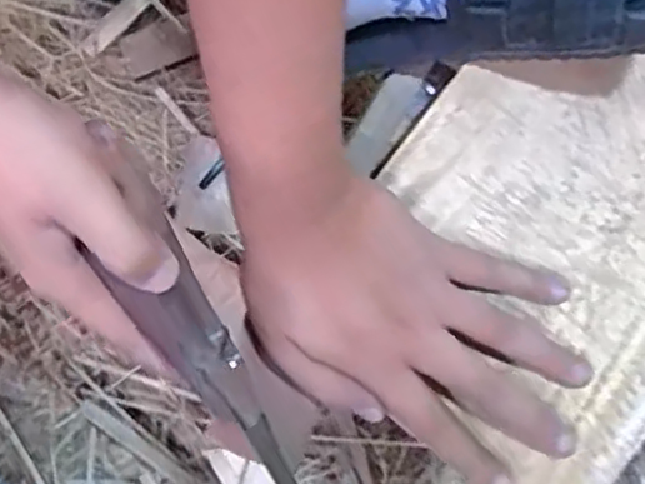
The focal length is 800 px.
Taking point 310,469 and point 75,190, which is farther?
point 310,469

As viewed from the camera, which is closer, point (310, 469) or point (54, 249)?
point (54, 249)

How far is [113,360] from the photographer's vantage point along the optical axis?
68.5cm

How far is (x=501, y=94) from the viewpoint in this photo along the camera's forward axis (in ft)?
1.493

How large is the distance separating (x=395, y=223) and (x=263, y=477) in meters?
0.328

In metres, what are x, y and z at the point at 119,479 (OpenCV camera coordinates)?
(-0.173, 0.199, 0.688)

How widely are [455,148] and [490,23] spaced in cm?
7.3

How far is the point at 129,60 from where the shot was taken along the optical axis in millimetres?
705

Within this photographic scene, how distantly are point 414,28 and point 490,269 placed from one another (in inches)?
5.64

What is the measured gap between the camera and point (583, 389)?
442mm

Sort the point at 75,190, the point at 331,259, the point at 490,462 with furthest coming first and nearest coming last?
the point at 490,462 → the point at 331,259 → the point at 75,190

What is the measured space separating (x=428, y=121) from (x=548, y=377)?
15.0cm

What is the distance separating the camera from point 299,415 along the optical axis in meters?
0.690

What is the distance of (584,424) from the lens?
1.451ft

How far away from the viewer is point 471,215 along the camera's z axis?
0.453m

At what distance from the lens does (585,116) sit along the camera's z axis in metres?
0.460

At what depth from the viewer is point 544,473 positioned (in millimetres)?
437

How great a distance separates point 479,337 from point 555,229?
0.079 meters

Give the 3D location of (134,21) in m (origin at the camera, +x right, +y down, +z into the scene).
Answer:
(-0.171, -0.200, 0.699)

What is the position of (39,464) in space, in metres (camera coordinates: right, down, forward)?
(-0.242, 0.188, 0.685)

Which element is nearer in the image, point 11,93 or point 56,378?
point 11,93

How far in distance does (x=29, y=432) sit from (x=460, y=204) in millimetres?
444

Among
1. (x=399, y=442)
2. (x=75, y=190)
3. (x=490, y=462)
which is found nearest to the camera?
(x=75, y=190)
